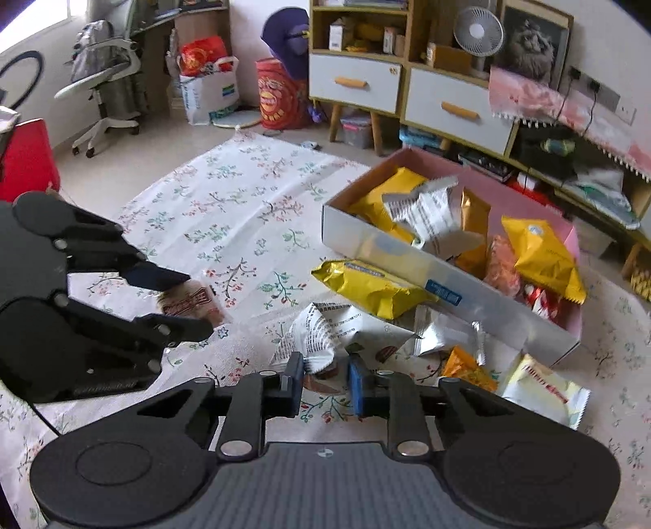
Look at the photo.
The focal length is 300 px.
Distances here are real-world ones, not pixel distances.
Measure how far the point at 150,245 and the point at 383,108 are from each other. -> approx. 940 millimetres
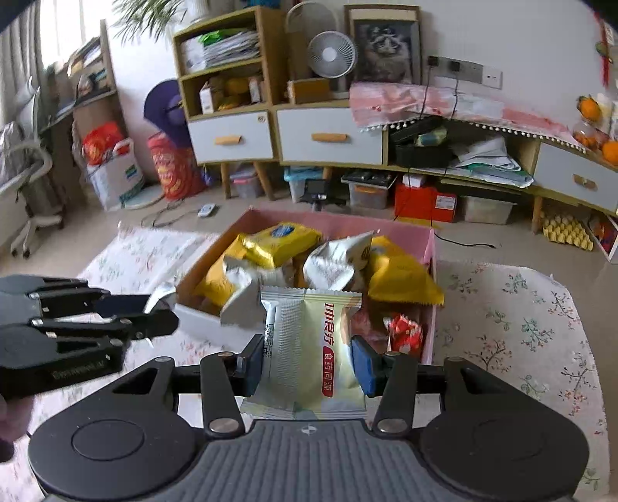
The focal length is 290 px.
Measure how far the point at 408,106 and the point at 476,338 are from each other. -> approx. 789 millimetres
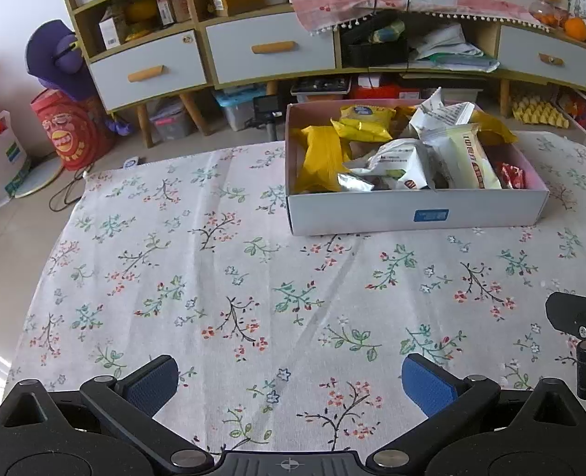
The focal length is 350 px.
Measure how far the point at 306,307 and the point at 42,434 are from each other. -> approx. 224 millimetres
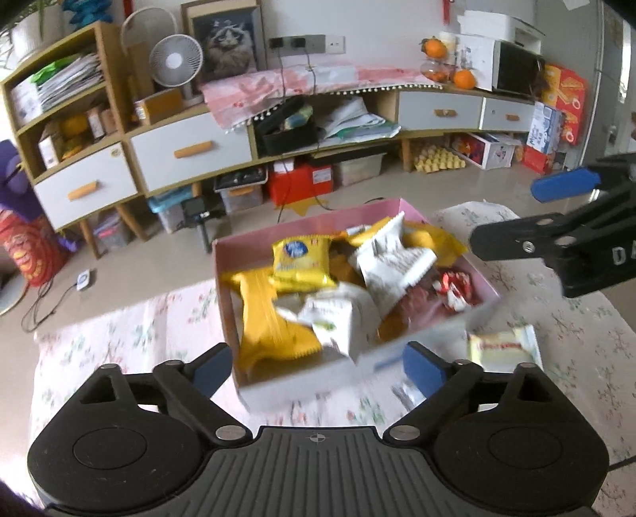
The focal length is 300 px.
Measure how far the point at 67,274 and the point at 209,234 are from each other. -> approx. 642 millimetres
